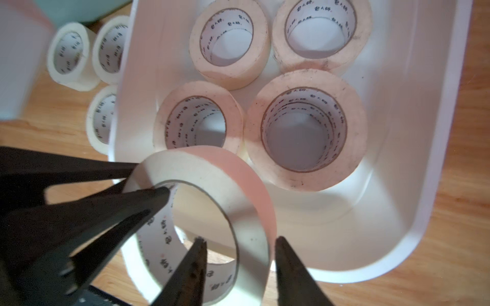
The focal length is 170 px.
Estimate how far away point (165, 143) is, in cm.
21.1
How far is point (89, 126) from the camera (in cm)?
30.3
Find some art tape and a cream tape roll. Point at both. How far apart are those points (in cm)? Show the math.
Art tape: pixel (108, 50), depth ≈ 32.1 cm
Cream tape roll: pixel (228, 17), depth ≈ 25.7 cm
Gap across the image ≈ 23.1 cm
Depth gap = 32.1 − 25.7 = 6.4 cm
Distance = √(gap across the image² + depth gap²) = √(23.1² + 6.4²) = 24.0 cm
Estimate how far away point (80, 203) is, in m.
0.09
